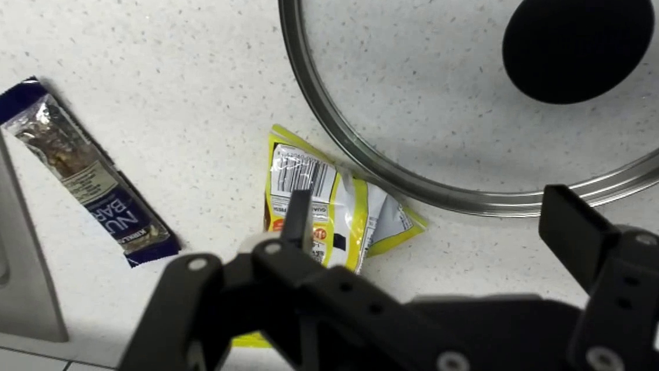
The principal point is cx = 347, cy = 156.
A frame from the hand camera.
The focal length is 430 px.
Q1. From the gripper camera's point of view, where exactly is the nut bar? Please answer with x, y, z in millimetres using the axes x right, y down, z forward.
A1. -190, 14, 308

